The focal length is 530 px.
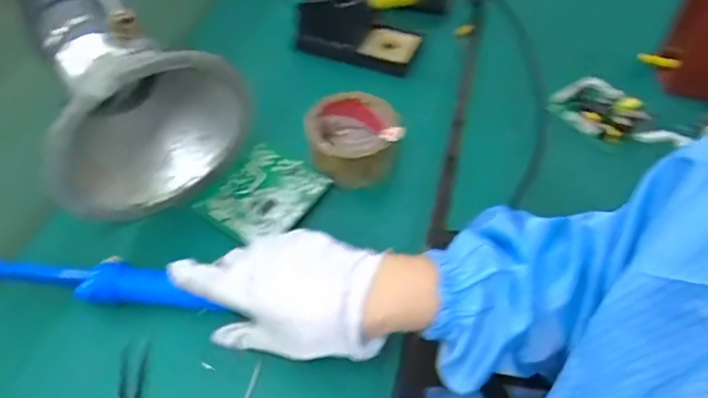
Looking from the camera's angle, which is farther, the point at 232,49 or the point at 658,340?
the point at 232,49

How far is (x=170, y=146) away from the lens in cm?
50.3

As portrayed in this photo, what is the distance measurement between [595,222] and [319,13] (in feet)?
1.385

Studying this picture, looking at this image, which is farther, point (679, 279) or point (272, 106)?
point (272, 106)

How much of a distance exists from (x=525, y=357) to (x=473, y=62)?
353 millimetres

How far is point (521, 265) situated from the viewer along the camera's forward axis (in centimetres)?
36.3

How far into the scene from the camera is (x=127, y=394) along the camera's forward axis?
398 millimetres

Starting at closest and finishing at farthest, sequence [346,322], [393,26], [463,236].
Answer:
[346,322], [463,236], [393,26]

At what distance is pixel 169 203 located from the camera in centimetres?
50.4

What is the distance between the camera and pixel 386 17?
0.692 metres

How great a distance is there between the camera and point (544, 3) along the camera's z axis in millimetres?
974

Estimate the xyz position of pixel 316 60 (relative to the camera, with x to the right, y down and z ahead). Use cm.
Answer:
(-4.8, -17.6, 67.6)

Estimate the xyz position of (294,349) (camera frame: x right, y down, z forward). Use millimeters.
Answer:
(-42, 107, 380)

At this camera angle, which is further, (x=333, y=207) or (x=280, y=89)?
(x=280, y=89)

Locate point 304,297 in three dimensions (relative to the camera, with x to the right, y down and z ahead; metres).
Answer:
(-0.034, 0.068, 0.367)

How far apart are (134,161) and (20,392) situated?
0.220 m

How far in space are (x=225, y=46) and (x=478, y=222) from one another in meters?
0.442

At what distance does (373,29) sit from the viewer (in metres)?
0.696

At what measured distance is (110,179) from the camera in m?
0.497

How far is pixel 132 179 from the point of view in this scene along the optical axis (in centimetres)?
50.1

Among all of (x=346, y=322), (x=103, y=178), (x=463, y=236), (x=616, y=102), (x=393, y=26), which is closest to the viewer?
(x=346, y=322)

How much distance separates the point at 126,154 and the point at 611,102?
21.09 inches

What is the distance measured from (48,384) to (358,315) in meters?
0.306
